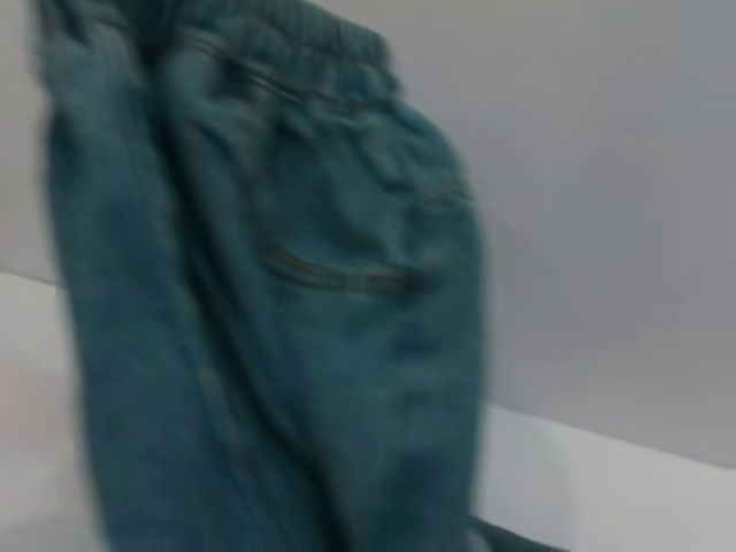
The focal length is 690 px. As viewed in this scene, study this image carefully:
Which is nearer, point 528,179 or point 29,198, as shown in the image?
point 528,179

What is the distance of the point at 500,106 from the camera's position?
32.6 centimetres

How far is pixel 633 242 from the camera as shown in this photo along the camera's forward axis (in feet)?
1.043

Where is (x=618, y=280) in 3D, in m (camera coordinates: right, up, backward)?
(0.114, -0.001, -0.328)

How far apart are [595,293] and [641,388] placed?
0.174 ft

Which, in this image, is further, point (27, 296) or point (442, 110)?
point (27, 296)

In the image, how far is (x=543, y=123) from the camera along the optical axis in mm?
319

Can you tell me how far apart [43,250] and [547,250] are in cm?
44.8

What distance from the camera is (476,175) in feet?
1.134

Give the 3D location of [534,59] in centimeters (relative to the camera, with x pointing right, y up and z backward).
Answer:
(7.0, 9.7, -31.1)

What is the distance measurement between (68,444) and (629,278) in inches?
11.93

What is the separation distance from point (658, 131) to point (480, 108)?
81mm

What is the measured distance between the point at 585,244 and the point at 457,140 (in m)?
0.080

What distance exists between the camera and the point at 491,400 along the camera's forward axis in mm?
395

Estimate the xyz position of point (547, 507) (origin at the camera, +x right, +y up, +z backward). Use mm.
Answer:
(77, -103, -314)

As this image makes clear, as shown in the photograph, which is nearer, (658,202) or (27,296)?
(658,202)

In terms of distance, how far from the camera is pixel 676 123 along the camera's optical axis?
0.290 meters

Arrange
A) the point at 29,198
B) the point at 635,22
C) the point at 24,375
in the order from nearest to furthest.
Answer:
the point at 635,22, the point at 24,375, the point at 29,198

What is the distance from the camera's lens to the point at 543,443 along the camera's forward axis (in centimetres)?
36.2

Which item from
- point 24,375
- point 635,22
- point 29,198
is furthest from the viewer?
point 29,198

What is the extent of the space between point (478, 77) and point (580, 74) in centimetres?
4.7

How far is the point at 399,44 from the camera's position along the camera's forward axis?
34.2 centimetres

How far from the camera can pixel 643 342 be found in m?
0.334
